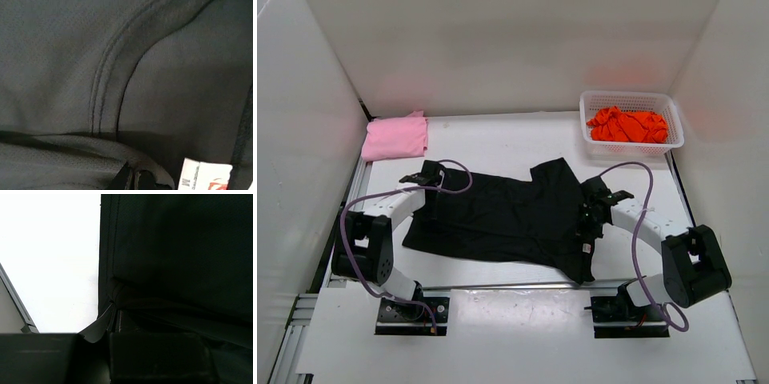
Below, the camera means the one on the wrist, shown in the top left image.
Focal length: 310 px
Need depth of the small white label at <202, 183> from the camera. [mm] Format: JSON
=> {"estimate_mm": 156}
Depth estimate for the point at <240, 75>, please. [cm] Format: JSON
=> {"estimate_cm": 13.2}
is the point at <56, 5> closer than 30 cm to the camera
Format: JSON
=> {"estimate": true}
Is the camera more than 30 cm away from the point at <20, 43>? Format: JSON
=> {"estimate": false}
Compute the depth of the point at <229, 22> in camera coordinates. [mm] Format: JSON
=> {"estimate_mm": 124}
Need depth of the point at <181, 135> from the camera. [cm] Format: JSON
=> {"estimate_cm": 15.1}
